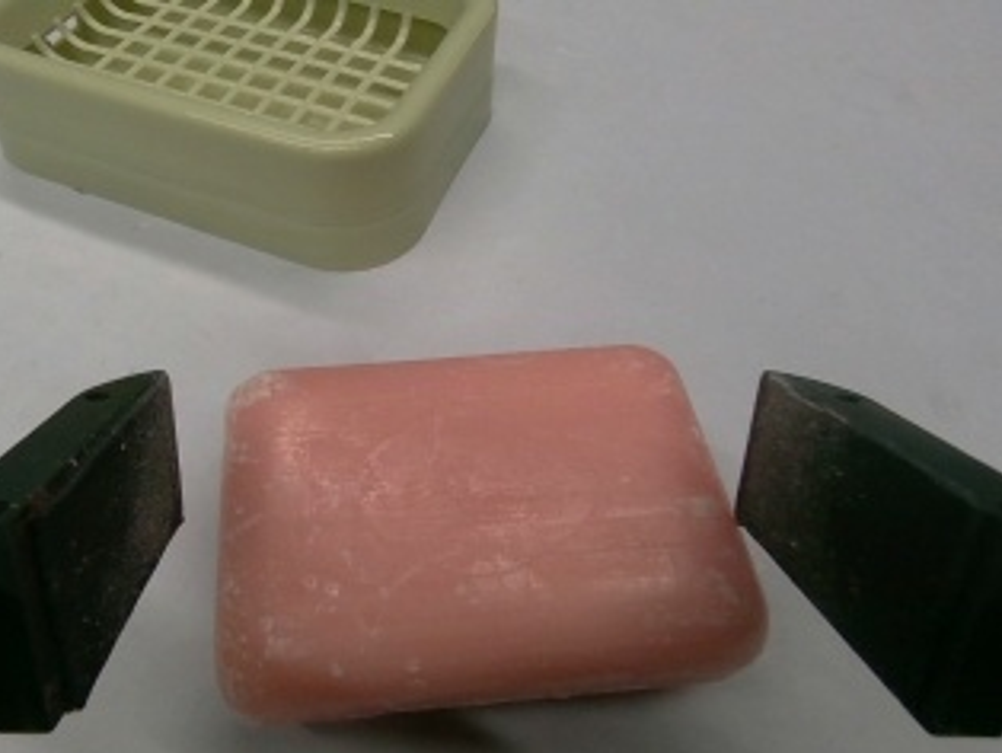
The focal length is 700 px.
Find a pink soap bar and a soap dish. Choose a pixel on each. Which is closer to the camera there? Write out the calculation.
Pink soap bar: pixel (483, 550), depth ≈ 9.4 cm
Soap dish: pixel (205, 145), depth ≈ 14.8 cm
Depths: 9.4 < 14.8
Closer: pink soap bar
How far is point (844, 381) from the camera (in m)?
0.147
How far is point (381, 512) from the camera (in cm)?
8.4
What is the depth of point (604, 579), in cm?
9.4
